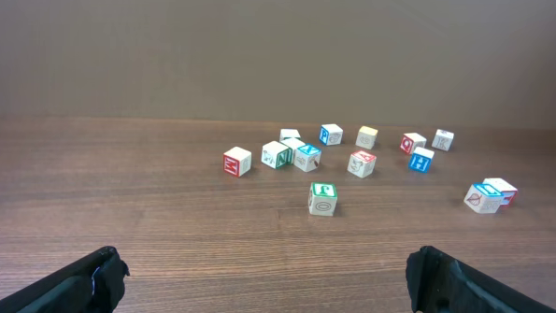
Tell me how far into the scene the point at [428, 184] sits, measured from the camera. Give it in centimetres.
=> approximately 48.0cm
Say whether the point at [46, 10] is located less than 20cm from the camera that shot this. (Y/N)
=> N
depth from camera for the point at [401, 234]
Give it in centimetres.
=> approximately 37.2cm
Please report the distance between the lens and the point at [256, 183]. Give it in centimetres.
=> approximately 43.4cm
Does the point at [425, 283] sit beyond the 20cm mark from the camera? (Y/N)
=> N
